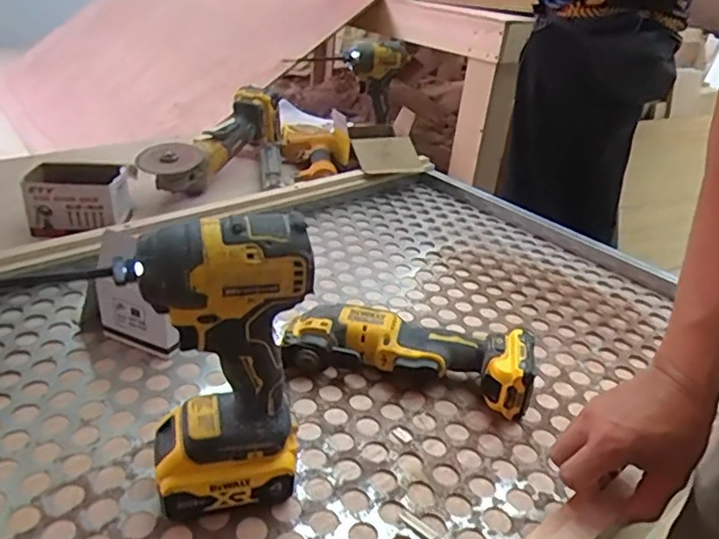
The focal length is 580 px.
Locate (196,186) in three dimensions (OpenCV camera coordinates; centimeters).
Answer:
(-29.1, -14.7, 104.3)

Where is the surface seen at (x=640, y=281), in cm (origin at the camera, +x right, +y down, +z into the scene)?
(42.8, 1.8, 89.0)

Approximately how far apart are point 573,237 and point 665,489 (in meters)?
0.60

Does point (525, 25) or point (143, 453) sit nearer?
point (143, 453)

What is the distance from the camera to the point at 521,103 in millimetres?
1398

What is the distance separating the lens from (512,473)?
1.797ft

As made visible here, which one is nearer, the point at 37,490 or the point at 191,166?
the point at 37,490

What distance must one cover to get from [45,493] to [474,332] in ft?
1.63

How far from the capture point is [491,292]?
83.4 cm

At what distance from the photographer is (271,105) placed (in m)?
1.21

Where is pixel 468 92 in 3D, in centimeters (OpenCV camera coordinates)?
(31.6, -51.3, 169.4)

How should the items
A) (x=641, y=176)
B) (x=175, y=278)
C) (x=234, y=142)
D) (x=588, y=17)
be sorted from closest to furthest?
(x=175, y=278) < (x=234, y=142) < (x=588, y=17) < (x=641, y=176)

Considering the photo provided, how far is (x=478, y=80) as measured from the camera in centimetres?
166.5

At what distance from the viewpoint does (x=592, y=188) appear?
145.7 cm

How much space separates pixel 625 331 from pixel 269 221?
1.871ft

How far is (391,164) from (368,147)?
0.06 meters

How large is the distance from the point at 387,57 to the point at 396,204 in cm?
34.3

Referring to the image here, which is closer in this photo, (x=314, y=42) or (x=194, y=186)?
(x=194, y=186)

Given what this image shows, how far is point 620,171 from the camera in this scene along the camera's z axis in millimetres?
1501

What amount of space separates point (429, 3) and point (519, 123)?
603 mm

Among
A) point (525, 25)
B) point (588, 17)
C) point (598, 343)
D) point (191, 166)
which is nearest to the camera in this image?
point (598, 343)

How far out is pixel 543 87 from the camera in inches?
54.00

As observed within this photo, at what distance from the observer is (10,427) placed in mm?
550
